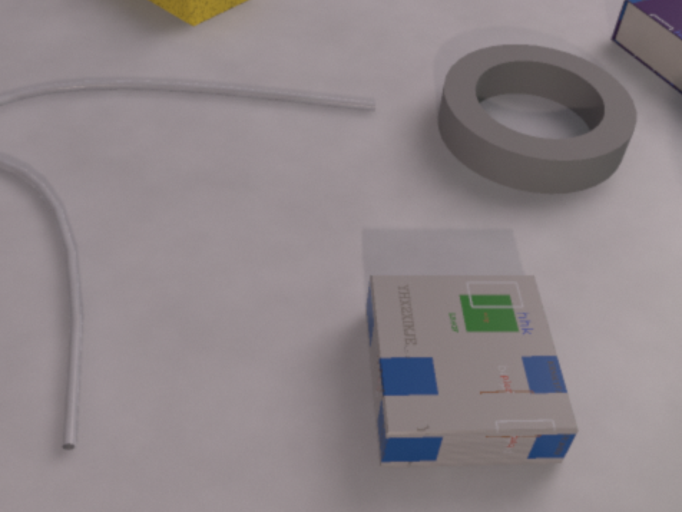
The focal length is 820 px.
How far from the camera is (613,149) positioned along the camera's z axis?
44.5cm

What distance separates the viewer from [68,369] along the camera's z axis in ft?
1.145

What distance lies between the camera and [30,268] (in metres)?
0.392

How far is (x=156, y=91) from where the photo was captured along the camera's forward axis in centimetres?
49.5

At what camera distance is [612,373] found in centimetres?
36.9

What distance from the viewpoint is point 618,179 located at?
0.465 metres

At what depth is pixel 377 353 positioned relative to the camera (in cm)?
33.9

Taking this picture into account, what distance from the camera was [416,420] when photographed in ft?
1.030

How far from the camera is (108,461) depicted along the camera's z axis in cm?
32.5
